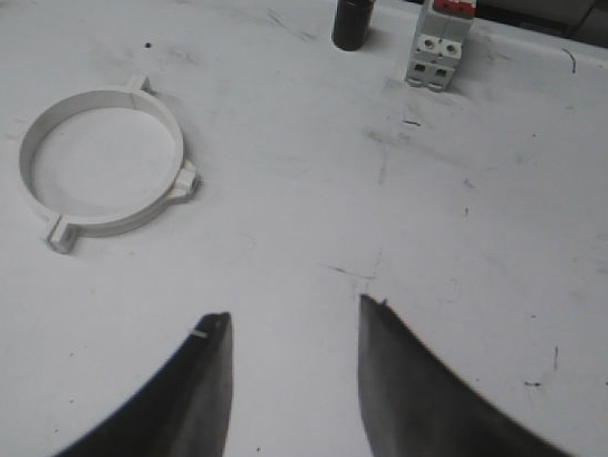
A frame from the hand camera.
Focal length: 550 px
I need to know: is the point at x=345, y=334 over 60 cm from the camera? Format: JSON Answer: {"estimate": false}
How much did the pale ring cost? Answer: The photo can't tell us what the ring cost.
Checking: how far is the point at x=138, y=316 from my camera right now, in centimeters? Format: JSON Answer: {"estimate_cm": 36.7}
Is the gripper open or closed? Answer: The gripper is open, with a gap between its fingers.
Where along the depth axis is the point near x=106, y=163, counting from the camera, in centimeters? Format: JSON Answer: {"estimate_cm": 41.3}
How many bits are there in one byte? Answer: There are eight bits in a byte.
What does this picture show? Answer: A gripper's two blurry dark fingers reach over a scuffed white surface with a pale ring that has small tabs on its rim, while a black object and a grey and red block sit near the top edge.
